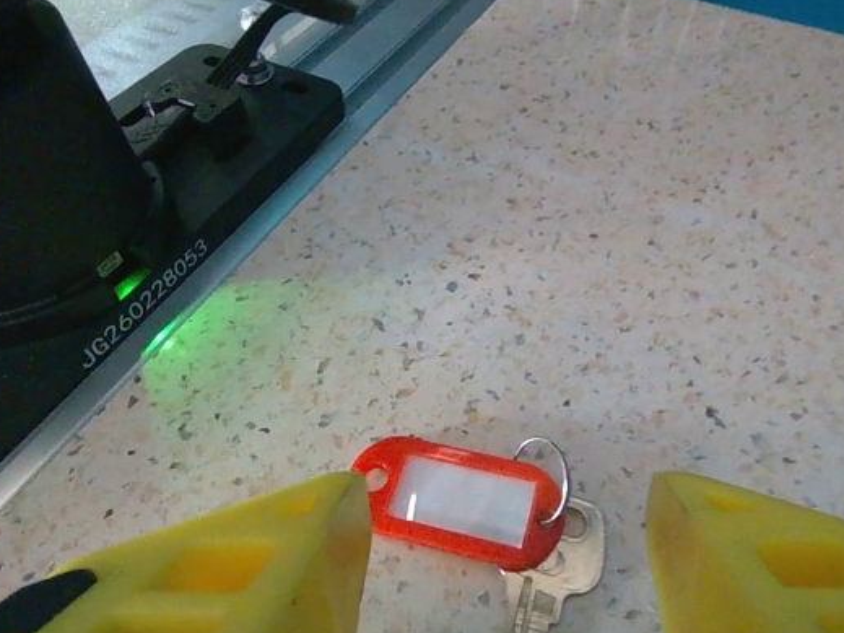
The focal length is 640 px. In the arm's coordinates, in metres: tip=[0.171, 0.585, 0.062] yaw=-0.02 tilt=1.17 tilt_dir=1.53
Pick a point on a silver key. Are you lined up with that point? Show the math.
Silver key: pixel (548, 573)
Where the gripper would land, going straight down: (494, 591)
Gap right in the picture ≈ 0.011 m
Gap up in the picture ≈ 0.003 m
Picture right, in the arm's axes = (cos(yaw), sin(yaw)) = (cos(-0.02), sin(-0.02)) = (1.000, -0.020)
Picture up, in the arm's axes = (-sin(yaw), cos(yaw)) = (0.020, 1.000)
Move = gap right × picture right + gap up × picture up = 0.011 × (1.000, -0.020) + 0.003 × (0.020, 1.000) = (0.011, 0.003) m
New position = tip + move = (0.171, 0.585) + (0.011, 0.003) = (0.182, 0.588) m
Length of the move = √(0.011² + 0.003²) = 0.011 m
Lined up (within 0.02 m)? 0.011 < 0.02, so yes
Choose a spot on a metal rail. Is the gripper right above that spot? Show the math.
Metal rail: pixel (366, 95)
Where the gripper would land, going straight down: (494, 591)
Gap right in the picture ≈ -0.049 m
Gap up in the picture ≈ 0.170 m
Picture right, in the arm's axes = (cos(yaw), sin(yaw)) = (cos(-0.02), sin(-0.02)) = (1.000, -0.020)
Picture up, in the arm's axes = (-sin(yaw), cos(yaw)) = (0.020, 1.000)
Move = gap right × picture right + gap up × picture up = -0.049 × (1.000, -0.020) + 0.170 × (0.020, 1.000) = (-0.046, 0.171) m
New position = tip + move = (0.171, 0.585) + (-0.046, 0.171) = (0.125, 0.756) m
Length of the move = √((-0.046)² + 0.171²) = 0.177 m
Lined up (within 0.02 m)? 0.177 ≥ 0.02, so no
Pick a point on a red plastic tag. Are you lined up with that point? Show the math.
Red plastic tag: pixel (464, 497)
Where the gripper would land, going straight down: (494, 591)
Gap right in the picture ≈ -0.007 m
Gap up in the picture ≈ 0.018 m
Picture right, in the arm's axes = (cos(yaw), sin(yaw)) = (cos(-0.02), sin(-0.02)) = (1.000, -0.020)
Picture up, in the arm's axes = (-sin(yaw), cos(yaw)) = (0.020, 1.000)
Move = gap right × picture right + gap up × picture up = -0.007 × (1.000, -0.020) + 0.018 × (0.020, 1.000) = (-0.007, 0.018) m
New position = tip + move = (0.171, 0.585) + (-0.007, 0.018) = (0.164, 0.603) m
Length of the move = √((-0.007)² + 0.018²) = 0.019 m
Lined up (within 0.02 m)? 0.019 < 0.02, so yes
